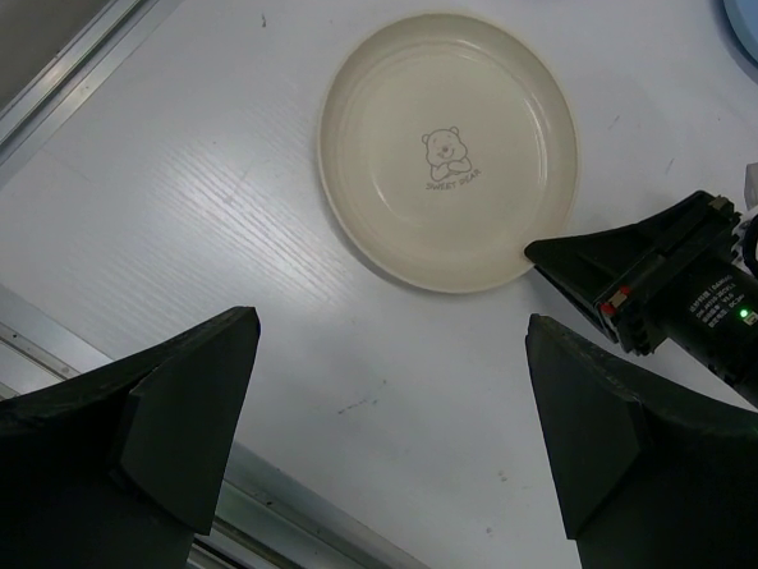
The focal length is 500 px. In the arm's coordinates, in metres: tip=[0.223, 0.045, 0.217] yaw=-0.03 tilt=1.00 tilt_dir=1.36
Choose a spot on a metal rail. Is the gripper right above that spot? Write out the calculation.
Metal rail: at (77, 339)
Going straight down, the gripper lands at: (318, 316)
Gap right in the picture ≈ -0.151 m
Gap up in the picture ≈ -0.016 m
Picture right, in the arm's axes = (cos(yaw), sin(yaw)) = (cos(-0.03), sin(-0.03)) = (1.000, -0.030)
Picture up, in the arm's axes = (-sin(yaw), cos(yaw)) = (0.030, 1.000)
Move = gap right · picture right + gap up · picture up = -0.151 · (1.000, -0.030) + (-0.016) · (0.030, 1.000) = (-0.151, -0.011) m
Goal = tip + move = (0.223, 0.045) + (-0.151, -0.011) = (0.072, 0.034) m
Length of the move = √((-0.151)² + (-0.011)²) = 0.151 m
Lined up (within 0.02 m)? 0.151 ≥ 0.02, so no
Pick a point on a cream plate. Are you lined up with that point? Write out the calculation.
Cream plate: at (449, 147)
Going straight down, the gripper lands at: (318, 316)
Gap right in the picture ≈ 0.093 m
Gap up in the picture ≈ 0.128 m
Picture right, in the arm's axes = (cos(yaw), sin(yaw)) = (cos(-0.03), sin(-0.03)) = (1.000, -0.030)
Picture up, in the arm's axes = (-sin(yaw), cos(yaw)) = (0.030, 1.000)
Move = gap right · picture right + gap up · picture up = 0.093 · (1.000, -0.030) + 0.128 · (0.030, 1.000) = (0.097, 0.125) m
Goal = tip + move = (0.223, 0.045) + (0.097, 0.125) = (0.320, 0.170) m
Length of the move = √(0.097² + 0.125²) = 0.158 m
Lined up (within 0.02 m)? 0.158 ≥ 0.02, so no
